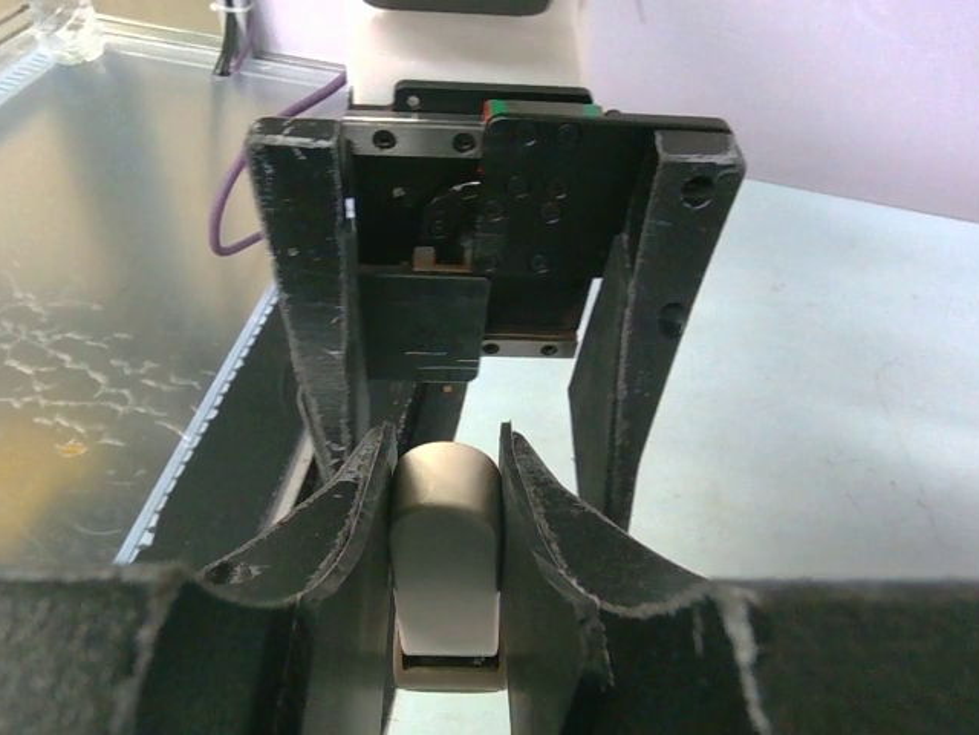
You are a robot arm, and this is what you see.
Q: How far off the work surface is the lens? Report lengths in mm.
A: About 348 mm
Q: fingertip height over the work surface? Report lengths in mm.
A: About 225 mm
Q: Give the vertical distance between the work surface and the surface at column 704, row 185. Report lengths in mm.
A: About 267 mm
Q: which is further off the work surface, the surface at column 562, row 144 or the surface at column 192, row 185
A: The surface at column 562, row 144
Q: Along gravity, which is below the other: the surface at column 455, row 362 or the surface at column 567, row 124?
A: The surface at column 455, row 362
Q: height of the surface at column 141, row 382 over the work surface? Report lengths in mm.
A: About 0 mm
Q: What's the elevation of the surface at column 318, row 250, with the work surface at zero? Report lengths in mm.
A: About 244 mm
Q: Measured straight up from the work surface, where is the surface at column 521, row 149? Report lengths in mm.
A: About 265 mm
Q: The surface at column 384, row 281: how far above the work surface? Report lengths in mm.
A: About 219 mm
